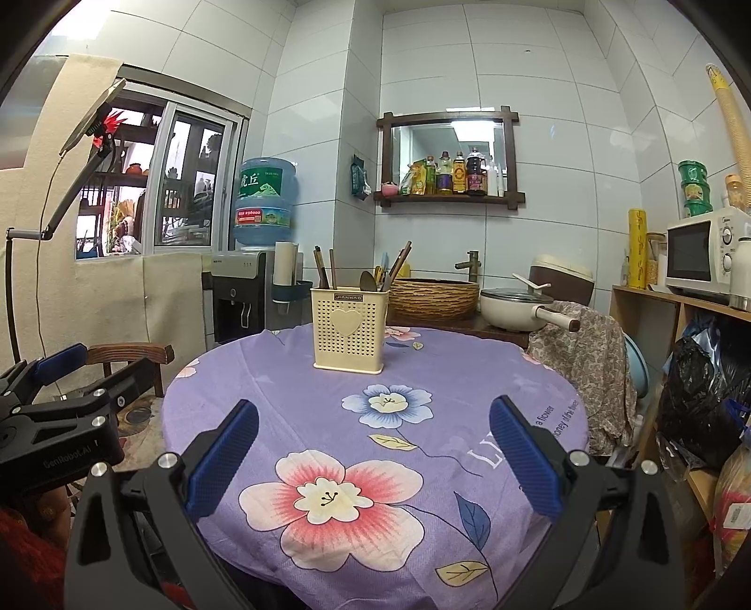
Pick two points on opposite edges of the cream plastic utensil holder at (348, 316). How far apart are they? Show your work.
Physical span ≈ 13.6 cm
Edge pixels: (313, 326), (384, 332)
Apparent span = √((384 − 313)² + (332 − 326)²) = 71 px
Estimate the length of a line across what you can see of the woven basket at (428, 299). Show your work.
Physical span ≈ 14.8 cm
Edge pixels: (432, 319), (434, 279)
Apparent span = √((434 − 432)² + (319 − 279)²) = 40 px
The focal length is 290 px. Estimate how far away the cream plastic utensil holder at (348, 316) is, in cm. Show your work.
Depth = focal length × physical span ÷ apparent span = 290 × 13.6 ÷ 71 = 55.5 cm
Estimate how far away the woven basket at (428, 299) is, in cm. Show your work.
Depth = focal length × physical span ÷ apparent span = 290 × 14.8 ÷ 40 = 107.3 cm
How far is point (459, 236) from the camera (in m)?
1.361
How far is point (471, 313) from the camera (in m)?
1.127
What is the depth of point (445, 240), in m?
1.394
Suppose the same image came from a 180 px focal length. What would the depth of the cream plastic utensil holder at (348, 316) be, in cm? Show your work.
Depth = focal length × physical span ÷ apparent span = 180 × 13.6 ÷ 71 = 34.5 cm
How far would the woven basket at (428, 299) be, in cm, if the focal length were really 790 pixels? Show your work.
Depth = focal length × physical span ÷ apparent span = 790 × 14.8 ÷ 40 = 292.3 cm
